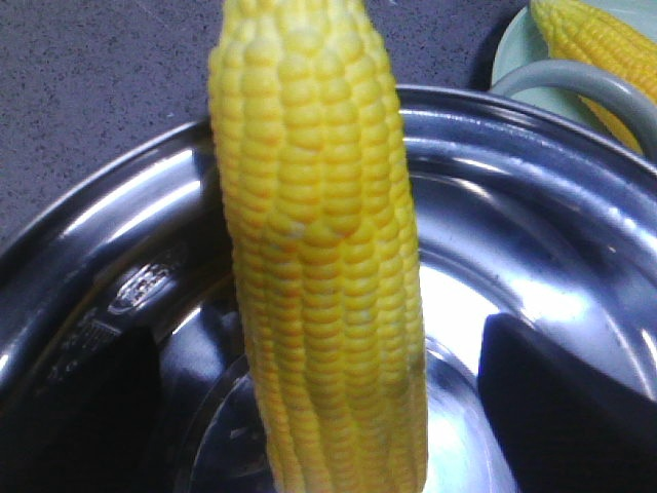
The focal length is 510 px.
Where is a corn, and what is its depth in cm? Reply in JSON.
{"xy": [309, 130], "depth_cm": 9.8}
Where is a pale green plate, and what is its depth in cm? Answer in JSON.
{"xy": [520, 46], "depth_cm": 31.1}
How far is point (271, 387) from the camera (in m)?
0.123
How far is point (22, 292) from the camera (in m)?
0.121
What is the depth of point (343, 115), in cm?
9.9
